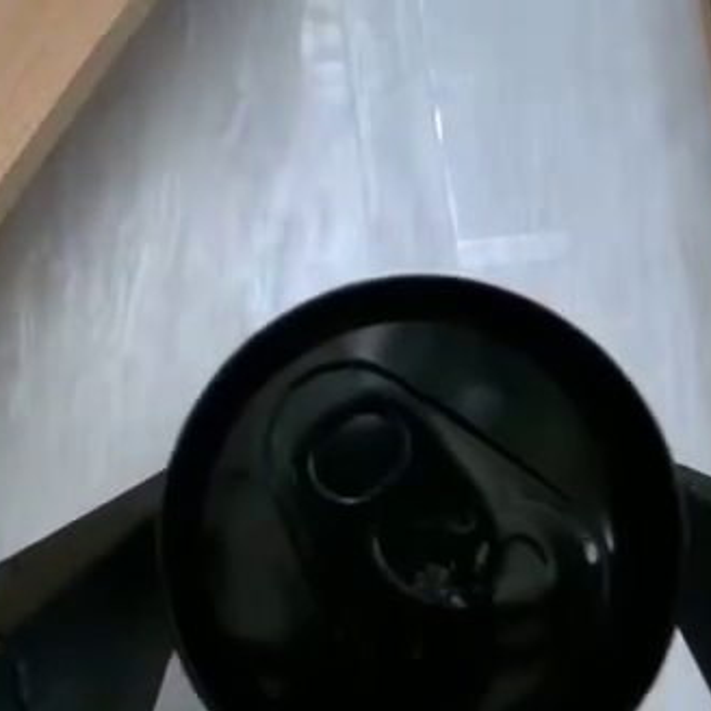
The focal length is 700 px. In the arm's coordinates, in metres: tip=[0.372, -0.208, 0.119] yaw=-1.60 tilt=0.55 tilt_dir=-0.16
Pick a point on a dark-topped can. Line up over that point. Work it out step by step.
Dark-topped can: pixel (417, 521)
Where the gripper would land: (416, 507)
Offset right in the picture ≈ -0.003 m
Offset up in the picture ≈ -0.002 m
Picture right, in the arm's axes = (cos(yaw), sin(yaw)) = (cos(-1.60), sin(-1.60)) = (-0.029, -1.000)
Picture up, in the arm's axes = (-sin(yaw), cos(yaw)) = (1.000, -0.029)
Move = offset right × picture right + offset up × picture up = -0.003 × (-0.029, -1.000) + (-0.002) × (1.000, -0.029) = (-0.002, 0.003) m
Goal = tip + move = (0.372, -0.208) + (-0.002, 0.003) = (0.370, -0.205) m
Length of the move = √((-0.002)² + 0.003²) = 0.004 m
Lined up before the move (within 0.02 m)? 0.004 < 0.02, so yes
